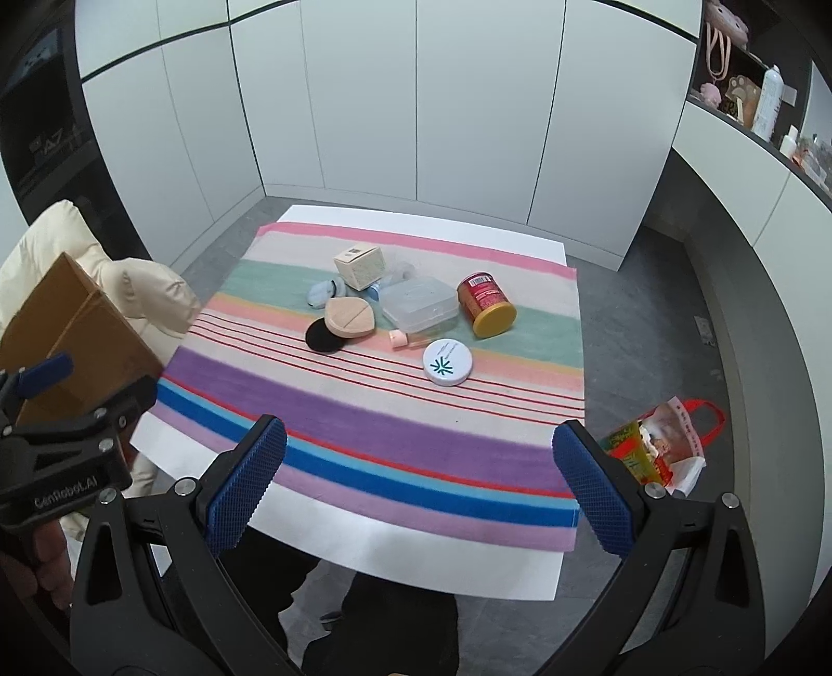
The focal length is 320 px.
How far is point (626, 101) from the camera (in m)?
0.652
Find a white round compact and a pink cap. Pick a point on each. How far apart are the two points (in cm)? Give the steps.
White round compact: pixel (446, 360), depth ≈ 35.8 cm
Pink cap: pixel (397, 336), depth ≈ 37.0 cm
Difference in the image plane ≈ 6.2 cm
Depth difference = 37.0 − 35.8 = 1.2 cm
Straight-line distance = √(difference in the image plane² + depth difference²) = √(6.2² + 1.2²) = 6.3 cm
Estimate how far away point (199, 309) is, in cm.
44.7
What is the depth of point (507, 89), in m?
0.798
